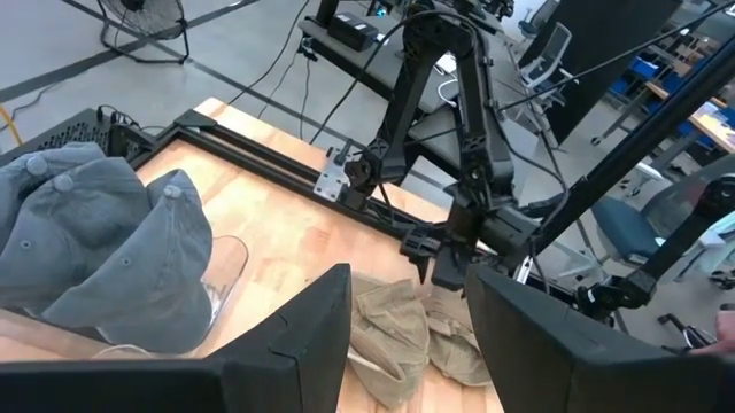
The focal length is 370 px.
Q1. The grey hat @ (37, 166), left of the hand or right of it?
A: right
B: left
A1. B: left

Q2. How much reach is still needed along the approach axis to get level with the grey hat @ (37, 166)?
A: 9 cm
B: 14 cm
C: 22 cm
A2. C: 22 cm

